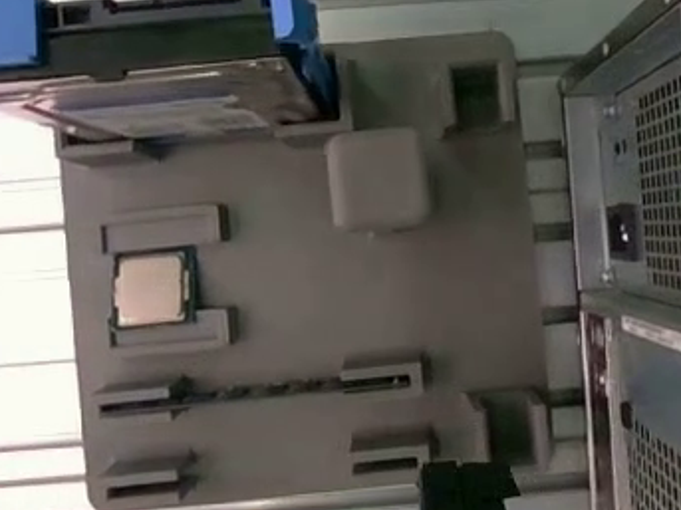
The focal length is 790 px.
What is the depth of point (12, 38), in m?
0.22
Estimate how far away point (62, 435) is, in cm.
37.1
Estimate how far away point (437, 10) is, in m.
0.38
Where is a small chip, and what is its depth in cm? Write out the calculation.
Position in the image: (151, 280)
Endpoints: (114, 293), (191, 285)
Size in the image = √((191 − 114)² + (293 − 285)²) = 77 px
Actual size ≈ 3.5 cm
Distance = focal length × actual size ÷ size in the image = 790 × 3.5 ÷ 77 = 35.9 cm
